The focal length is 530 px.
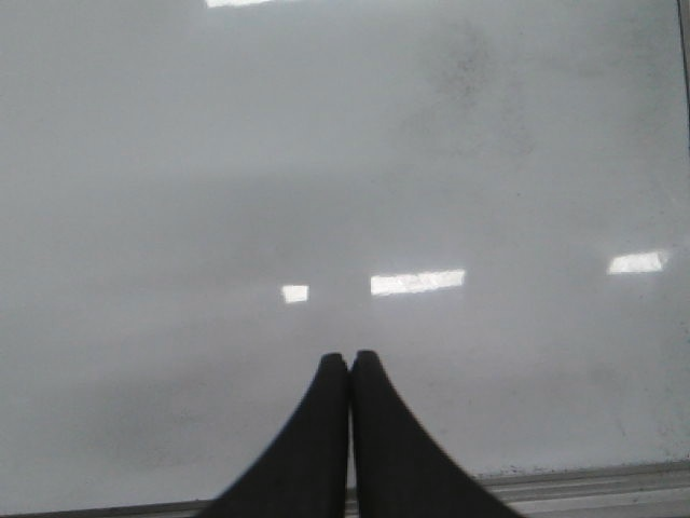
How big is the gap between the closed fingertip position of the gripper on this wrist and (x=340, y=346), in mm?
72

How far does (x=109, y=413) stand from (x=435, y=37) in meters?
0.177

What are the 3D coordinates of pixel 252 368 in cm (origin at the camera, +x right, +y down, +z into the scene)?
(-3.4, 4.3, 18.8)

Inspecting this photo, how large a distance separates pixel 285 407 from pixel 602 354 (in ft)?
0.375

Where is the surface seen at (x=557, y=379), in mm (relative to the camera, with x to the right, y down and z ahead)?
(74, 47, 189)

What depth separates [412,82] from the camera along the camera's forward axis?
191mm

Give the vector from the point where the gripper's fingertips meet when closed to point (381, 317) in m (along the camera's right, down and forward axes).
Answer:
(0.011, -0.007, 0.072)

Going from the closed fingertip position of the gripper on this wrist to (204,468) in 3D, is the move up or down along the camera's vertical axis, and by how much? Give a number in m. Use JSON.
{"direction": "down", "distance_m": 0.046}

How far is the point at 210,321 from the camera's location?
18.8cm

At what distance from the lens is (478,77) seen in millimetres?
191

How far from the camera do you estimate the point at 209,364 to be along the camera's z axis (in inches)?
7.39

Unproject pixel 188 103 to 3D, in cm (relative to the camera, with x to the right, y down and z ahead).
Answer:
(-5.8, -5.2, 19.0)

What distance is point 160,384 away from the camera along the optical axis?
0.187m

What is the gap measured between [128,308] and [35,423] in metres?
0.051

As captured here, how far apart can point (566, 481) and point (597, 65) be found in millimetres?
148

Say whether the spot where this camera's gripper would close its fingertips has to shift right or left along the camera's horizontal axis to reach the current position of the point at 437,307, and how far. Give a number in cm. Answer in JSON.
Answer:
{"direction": "right", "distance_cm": 3.1}

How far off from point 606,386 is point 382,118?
125 millimetres

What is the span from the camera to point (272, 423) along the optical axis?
18.8 cm

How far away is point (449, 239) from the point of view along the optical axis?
0.190 m

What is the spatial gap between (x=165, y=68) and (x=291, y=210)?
0.068 m

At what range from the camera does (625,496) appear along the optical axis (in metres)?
0.183

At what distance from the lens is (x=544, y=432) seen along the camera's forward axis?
0.617 feet
